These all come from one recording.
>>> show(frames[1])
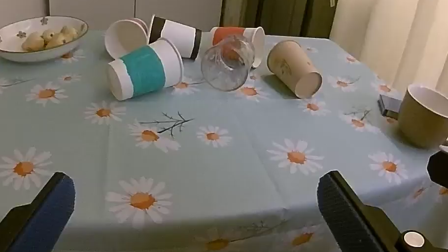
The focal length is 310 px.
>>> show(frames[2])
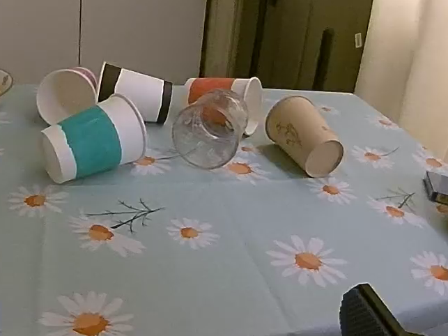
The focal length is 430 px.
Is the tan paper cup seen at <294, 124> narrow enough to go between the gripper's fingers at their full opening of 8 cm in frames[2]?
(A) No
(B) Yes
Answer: (B) Yes
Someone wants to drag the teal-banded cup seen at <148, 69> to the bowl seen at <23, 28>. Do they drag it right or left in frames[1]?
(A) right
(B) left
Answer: (B) left
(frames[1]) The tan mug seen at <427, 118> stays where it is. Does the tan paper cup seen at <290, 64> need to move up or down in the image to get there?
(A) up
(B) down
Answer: (B) down
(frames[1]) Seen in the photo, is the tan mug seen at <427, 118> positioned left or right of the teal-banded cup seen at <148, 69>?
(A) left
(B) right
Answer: (B) right
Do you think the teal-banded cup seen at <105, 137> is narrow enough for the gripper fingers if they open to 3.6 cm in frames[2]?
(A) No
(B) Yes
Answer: (A) No
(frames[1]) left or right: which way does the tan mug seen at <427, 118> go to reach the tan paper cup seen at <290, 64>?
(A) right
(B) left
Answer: (B) left
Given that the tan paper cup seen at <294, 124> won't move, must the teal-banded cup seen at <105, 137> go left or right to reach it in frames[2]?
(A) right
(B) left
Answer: (A) right
